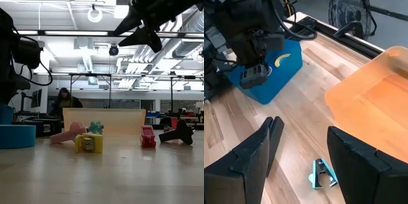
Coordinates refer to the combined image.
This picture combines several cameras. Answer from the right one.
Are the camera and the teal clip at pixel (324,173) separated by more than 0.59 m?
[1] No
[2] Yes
1
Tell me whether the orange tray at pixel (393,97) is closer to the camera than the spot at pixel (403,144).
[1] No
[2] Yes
1
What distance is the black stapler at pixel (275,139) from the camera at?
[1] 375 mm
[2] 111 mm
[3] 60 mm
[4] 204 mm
1
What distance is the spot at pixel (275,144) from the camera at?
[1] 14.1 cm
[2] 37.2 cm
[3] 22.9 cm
2
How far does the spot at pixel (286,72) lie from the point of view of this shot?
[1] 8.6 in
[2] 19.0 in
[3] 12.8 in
2
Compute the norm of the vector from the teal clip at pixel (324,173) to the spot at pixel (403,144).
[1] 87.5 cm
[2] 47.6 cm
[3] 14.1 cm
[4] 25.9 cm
3
